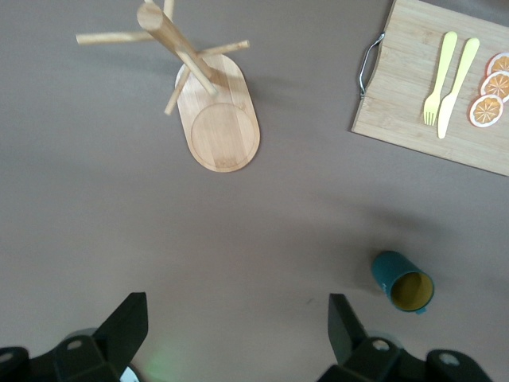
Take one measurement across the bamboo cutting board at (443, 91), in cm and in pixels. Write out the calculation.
Actual size ≈ 23.9 cm
Opposite edges: (426, 152), (465, 15)
Size in the image = √((465 − 426)² + (152 − 15)²) = 142 px
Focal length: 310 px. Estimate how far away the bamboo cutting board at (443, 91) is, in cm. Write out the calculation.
Depth = focal length × actual size / size in the image = 310 × 23.9 / 142 = 52.2 cm
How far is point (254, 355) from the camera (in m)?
0.685
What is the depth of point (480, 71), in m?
0.544
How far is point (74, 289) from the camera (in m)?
0.657
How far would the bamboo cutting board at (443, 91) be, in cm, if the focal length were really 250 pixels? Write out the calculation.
Depth = focal length × actual size / size in the image = 250 × 23.9 / 142 = 42.1 cm
